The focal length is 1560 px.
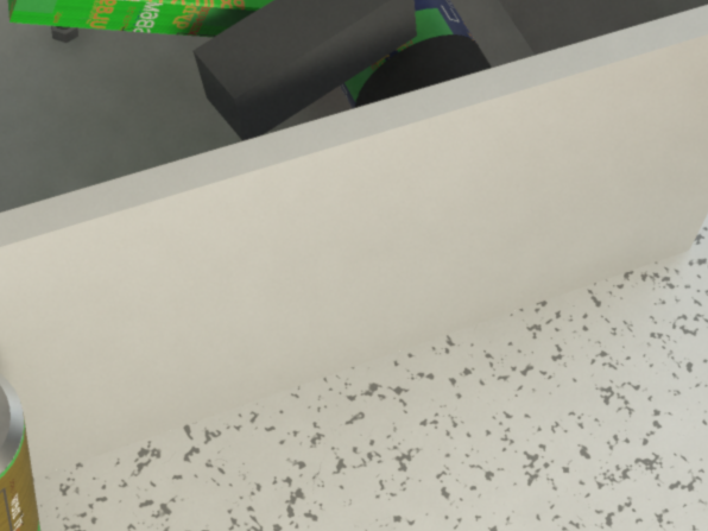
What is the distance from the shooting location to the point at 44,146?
0.739m

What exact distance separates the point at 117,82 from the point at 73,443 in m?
0.207

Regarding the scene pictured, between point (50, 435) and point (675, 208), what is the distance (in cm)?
29.3

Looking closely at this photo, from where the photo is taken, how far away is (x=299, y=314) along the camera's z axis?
24.87 inches

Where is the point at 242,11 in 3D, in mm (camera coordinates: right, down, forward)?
(-44, -101, 620)

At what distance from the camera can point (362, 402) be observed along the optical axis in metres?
0.683

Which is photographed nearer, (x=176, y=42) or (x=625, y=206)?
(x=625, y=206)

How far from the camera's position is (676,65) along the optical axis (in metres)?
0.601

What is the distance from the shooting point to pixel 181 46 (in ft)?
2.566

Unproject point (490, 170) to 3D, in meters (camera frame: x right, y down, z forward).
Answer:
(0.052, -0.037, 0.604)

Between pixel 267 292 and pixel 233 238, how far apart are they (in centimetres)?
4.9

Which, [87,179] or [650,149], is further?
[87,179]

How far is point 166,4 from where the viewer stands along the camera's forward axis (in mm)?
607

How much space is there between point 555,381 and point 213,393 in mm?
155

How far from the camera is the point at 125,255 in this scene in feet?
1.780

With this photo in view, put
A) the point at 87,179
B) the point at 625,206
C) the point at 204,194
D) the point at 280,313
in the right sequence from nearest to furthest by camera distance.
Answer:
the point at 204,194 < the point at 280,313 < the point at 625,206 < the point at 87,179

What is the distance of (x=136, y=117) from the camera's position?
2.475ft

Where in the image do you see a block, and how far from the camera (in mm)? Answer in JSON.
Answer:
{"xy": [307, 43], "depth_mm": 592}
